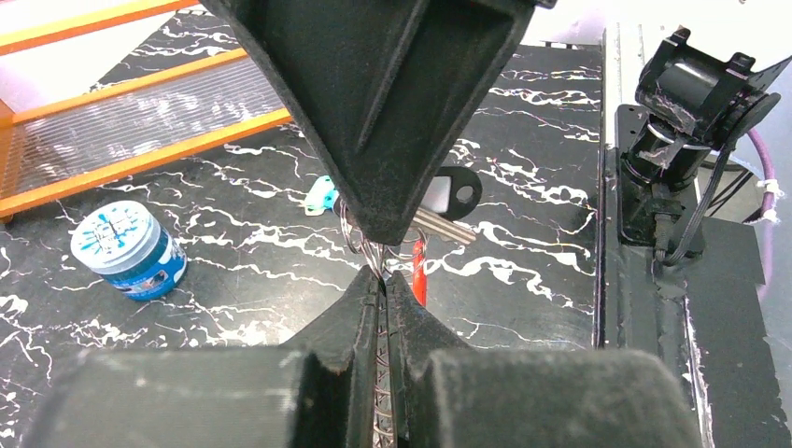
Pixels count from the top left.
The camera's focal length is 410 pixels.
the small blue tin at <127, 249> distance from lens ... 32.1 centimetres.
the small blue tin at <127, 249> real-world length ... 9.2 centimetres.
